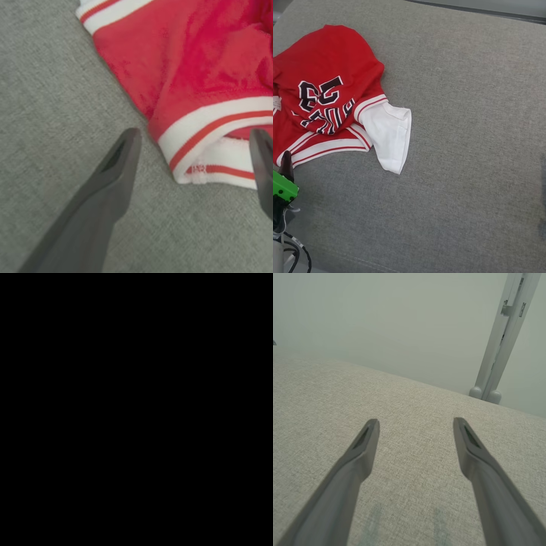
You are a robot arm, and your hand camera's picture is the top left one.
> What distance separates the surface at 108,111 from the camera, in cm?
12.8 cm.
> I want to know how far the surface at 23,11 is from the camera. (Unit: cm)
13.5 cm.
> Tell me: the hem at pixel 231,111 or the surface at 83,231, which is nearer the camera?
The surface at 83,231.
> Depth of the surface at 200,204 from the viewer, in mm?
125 mm.
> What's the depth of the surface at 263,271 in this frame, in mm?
122 mm.
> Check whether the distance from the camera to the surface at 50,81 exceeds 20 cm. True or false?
False.
